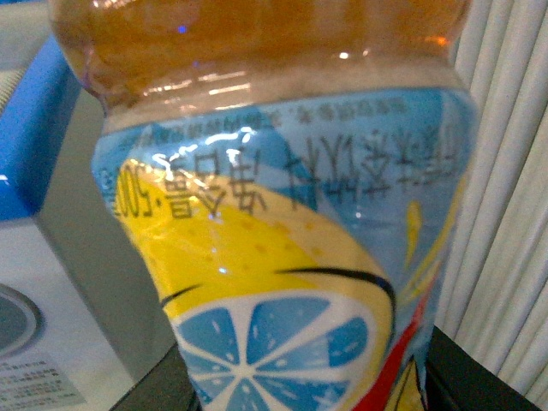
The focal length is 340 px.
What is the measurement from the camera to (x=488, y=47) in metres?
0.330

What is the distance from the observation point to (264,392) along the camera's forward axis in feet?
0.199

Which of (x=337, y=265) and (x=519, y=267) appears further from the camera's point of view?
(x=519, y=267)

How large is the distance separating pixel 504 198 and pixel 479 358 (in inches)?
9.15

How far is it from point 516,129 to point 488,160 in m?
0.043

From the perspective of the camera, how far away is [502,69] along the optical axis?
32.2 centimetres

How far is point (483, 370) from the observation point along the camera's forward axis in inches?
2.60

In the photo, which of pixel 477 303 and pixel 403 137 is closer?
pixel 403 137

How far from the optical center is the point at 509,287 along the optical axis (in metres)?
0.379

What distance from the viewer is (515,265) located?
365 millimetres

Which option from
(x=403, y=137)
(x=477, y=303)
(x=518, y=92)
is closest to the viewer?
(x=403, y=137)

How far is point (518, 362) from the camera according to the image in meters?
0.395

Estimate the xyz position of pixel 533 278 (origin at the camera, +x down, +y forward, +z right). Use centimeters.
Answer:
(7.2, 35.0, 26.8)

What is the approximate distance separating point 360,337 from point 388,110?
3.9 cm

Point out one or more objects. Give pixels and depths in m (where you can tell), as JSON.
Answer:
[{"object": "instruction sticker", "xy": [34, 380]}, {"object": "pale curtain", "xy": [506, 170], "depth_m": 0.347}, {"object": "drink", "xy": [282, 256], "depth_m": 0.056}]

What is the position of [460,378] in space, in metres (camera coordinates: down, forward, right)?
(0.032, 0.064, 0.035)

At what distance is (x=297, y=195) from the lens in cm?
5.5
